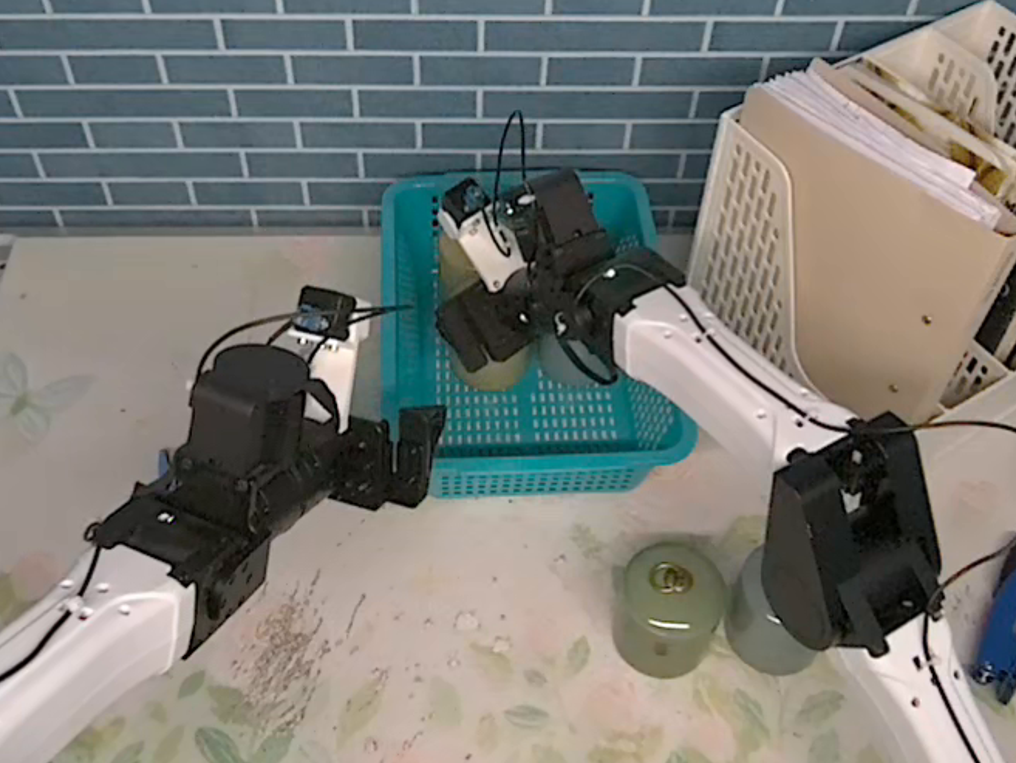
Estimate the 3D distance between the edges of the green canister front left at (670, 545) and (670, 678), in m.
0.113
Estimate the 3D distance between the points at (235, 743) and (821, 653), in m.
0.461
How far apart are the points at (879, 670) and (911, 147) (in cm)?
40.5
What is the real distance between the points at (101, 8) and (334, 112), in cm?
24.0
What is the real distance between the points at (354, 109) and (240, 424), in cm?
59.2
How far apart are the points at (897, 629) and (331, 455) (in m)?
0.366
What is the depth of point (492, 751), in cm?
88.4
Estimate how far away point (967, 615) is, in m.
0.957
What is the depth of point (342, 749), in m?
0.884
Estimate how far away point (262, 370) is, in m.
0.667
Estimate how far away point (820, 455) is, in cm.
67.6
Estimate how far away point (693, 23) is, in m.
1.075
